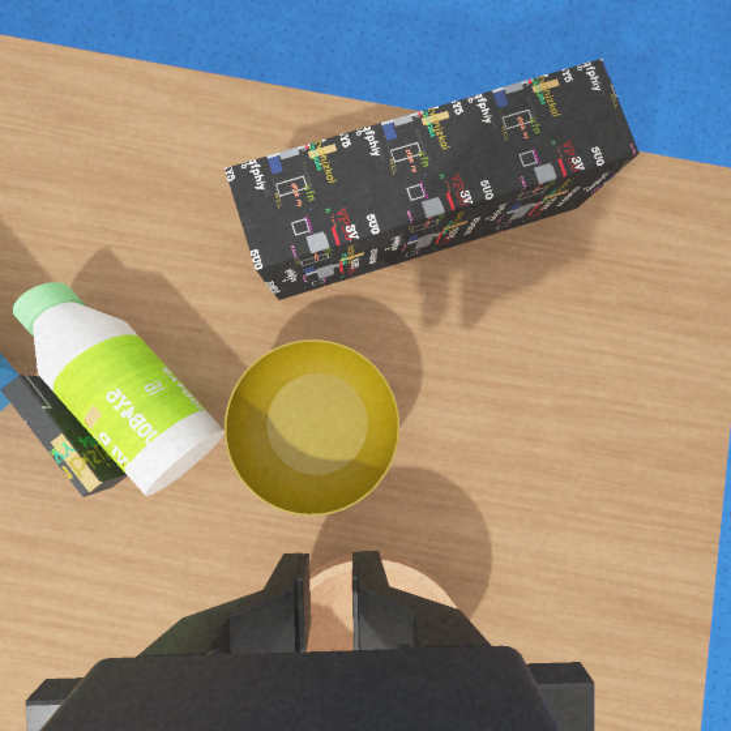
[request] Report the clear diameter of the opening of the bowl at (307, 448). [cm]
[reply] 9
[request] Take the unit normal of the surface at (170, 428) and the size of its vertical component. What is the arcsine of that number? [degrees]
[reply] 59
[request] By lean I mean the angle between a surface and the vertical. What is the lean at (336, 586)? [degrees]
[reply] 51
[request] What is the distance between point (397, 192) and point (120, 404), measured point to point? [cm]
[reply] 17
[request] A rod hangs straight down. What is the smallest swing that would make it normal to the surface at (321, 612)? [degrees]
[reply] 38
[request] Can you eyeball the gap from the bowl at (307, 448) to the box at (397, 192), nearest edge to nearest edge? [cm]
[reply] 3
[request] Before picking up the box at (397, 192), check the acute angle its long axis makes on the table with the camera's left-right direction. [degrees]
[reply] 18
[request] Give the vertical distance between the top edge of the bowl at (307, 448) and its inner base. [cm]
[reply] 3
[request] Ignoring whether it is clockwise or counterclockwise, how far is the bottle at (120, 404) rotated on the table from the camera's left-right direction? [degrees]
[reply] 47
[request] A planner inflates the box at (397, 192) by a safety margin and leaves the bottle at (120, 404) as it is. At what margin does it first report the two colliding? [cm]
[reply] 7
